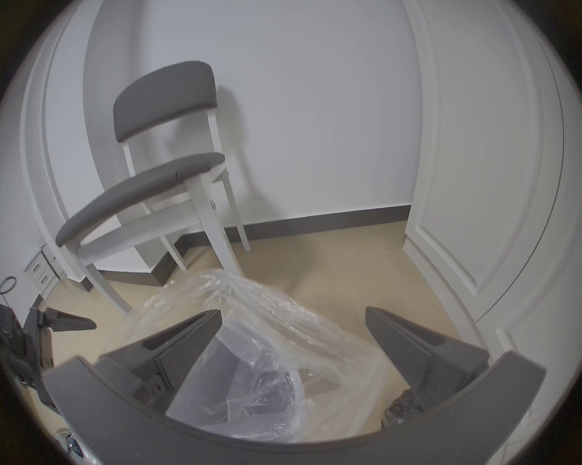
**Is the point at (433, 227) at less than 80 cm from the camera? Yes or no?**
Yes.

